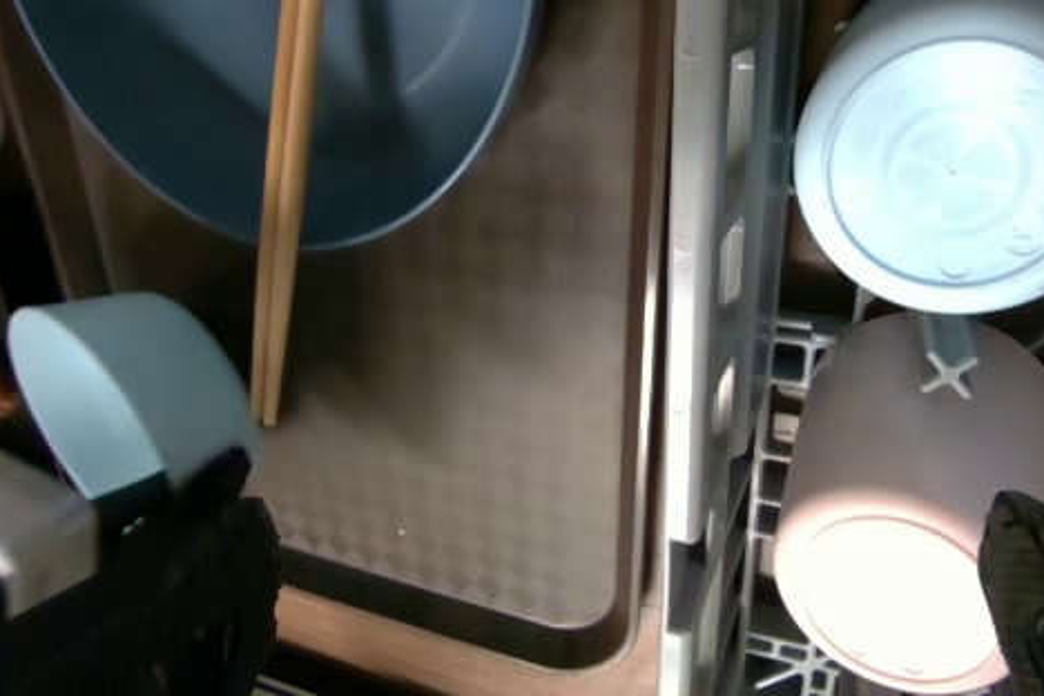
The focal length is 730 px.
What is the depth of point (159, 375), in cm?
27.4
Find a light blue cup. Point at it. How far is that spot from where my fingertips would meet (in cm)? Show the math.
Where the fingertips would meet: at (612, 556), depth ≈ 9.5 cm
Light blue cup: at (132, 387), depth ≈ 26.5 cm
Ahead = object depth - fingertip depth = 26.5 - 9.5 = 17.0 cm
Right of the fingertips ≈ -17.7 cm
Down from the fingertips ≈ 0.1 cm
Total distance = √(ahead² + right² + down²) = √(17.0² + (-17.7)² + 0.1²) = 24.5 cm
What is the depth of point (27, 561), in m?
0.184
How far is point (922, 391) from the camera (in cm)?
18.1
